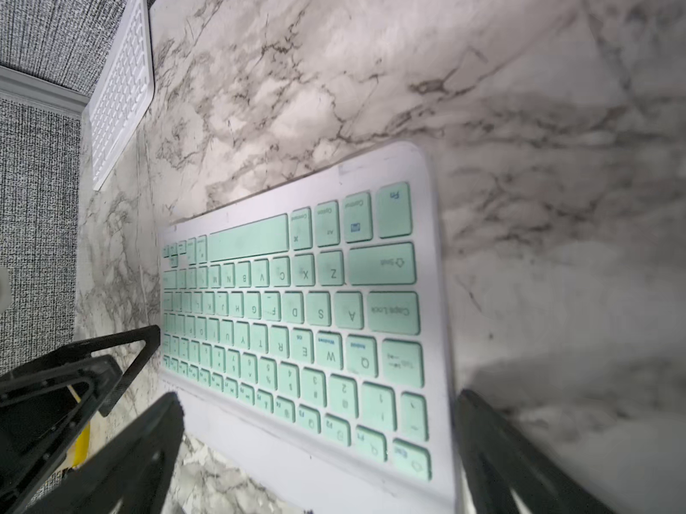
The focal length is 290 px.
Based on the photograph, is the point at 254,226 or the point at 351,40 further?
the point at 254,226

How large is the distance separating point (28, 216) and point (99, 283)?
0.266 metres

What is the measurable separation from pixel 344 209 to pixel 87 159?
0.602m

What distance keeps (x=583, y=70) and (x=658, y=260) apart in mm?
49

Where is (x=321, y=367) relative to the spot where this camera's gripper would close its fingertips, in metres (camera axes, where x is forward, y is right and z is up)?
(0.033, -0.002, 0.003)

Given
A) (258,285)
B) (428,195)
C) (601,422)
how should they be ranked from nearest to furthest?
(601,422) → (428,195) → (258,285)

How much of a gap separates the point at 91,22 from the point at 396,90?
49.8cm

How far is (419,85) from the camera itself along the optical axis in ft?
0.360

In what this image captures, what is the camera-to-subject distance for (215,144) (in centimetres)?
20.1

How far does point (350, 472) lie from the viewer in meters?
0.120

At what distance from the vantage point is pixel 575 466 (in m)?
0.083

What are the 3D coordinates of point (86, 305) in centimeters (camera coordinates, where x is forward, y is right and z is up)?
(44.6, -43.0, -7.5)

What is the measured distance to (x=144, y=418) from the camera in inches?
3.03

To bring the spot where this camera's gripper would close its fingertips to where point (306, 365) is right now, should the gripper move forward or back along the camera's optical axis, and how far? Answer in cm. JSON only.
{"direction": "forward", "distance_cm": 3.9}

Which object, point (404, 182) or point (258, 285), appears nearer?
point (404, 182)

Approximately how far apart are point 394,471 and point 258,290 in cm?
10.1

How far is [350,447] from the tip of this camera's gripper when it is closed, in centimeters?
3.5

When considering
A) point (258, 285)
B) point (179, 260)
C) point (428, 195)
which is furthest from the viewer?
point (179, 260)

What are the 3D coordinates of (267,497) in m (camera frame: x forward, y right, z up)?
(0.159, -0.043, -0.124)

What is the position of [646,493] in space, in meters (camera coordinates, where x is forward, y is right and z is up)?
(0.076, 0.071, -0.052)

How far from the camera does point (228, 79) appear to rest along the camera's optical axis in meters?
0.192

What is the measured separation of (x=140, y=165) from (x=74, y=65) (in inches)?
13.61

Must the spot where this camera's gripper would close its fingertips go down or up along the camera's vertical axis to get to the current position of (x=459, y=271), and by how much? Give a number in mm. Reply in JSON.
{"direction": "up", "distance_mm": 44}

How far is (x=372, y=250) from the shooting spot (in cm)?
11.6

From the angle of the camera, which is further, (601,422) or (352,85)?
(352,85)

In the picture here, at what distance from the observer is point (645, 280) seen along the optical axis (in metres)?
0.076

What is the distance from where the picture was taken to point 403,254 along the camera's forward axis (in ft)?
0.355
